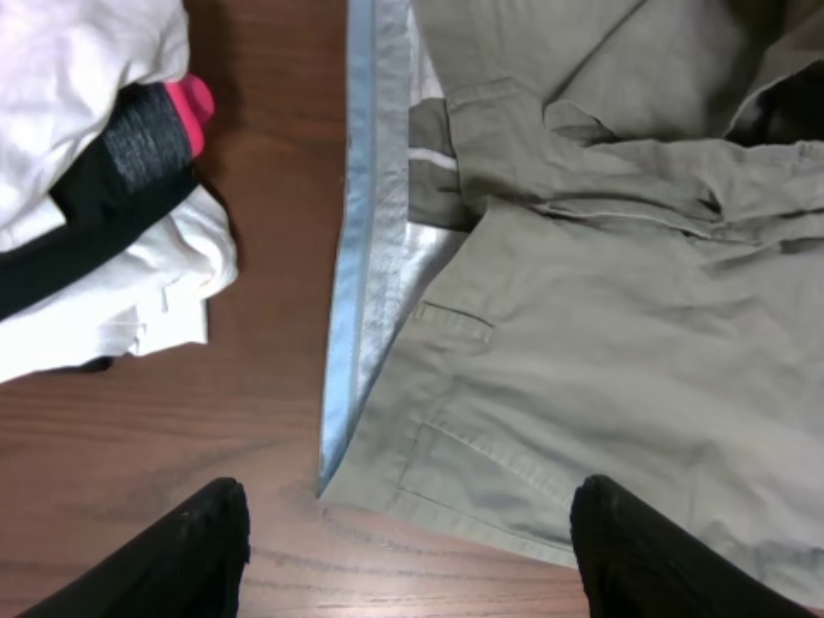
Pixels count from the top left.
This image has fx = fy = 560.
The cloth near x=680, y=328 is positioned to the gripper's right.
Looking down the gripper's axis, the fingertips are behind the cloth near x=680, y=328 by 26.1 centimeters.
